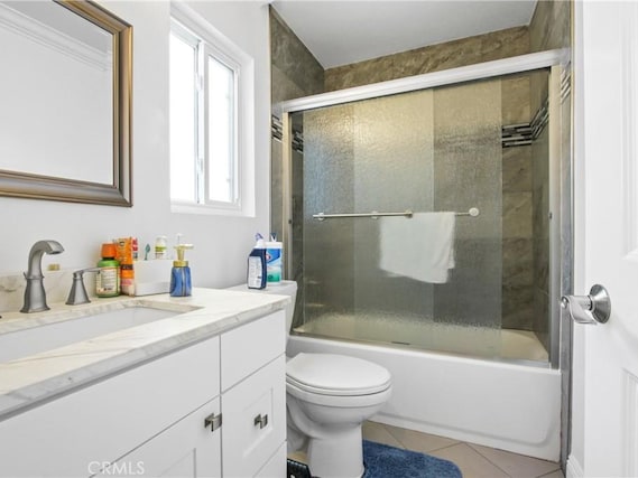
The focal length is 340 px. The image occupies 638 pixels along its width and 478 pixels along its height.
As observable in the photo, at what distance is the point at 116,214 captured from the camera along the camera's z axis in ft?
3.68

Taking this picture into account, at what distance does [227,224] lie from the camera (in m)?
1.66

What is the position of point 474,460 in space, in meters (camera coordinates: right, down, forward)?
(0.67, 0.95, 1.47)

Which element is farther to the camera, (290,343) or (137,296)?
(290,343)

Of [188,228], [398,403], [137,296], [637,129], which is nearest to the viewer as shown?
[637,129]

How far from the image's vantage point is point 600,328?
56 cm

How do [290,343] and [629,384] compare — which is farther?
[290,343]

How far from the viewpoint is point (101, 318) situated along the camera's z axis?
3.06ft

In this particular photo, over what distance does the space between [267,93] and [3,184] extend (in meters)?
1.44

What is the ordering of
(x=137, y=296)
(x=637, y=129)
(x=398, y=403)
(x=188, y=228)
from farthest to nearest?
(x=398, y=403)
(x=188, y=228)
(x=137, y=296)
(x=637, y=129)

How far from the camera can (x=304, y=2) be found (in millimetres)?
1995

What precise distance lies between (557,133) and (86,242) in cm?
189

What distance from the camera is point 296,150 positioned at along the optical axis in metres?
2.16

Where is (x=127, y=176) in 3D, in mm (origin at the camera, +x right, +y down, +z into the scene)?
(-650, -212, 1147)

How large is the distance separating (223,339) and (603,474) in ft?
2.39

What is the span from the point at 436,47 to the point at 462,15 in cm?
37

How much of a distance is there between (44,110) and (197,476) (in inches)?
40.6

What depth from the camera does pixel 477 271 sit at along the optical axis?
176 cm

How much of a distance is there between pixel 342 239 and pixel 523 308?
1.20 meters

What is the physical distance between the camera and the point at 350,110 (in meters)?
2.01

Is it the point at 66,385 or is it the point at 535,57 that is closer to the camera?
the point at 66,385

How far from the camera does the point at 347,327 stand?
2004 millimetres

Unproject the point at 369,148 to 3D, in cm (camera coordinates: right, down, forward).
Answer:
(29, -52, 198)
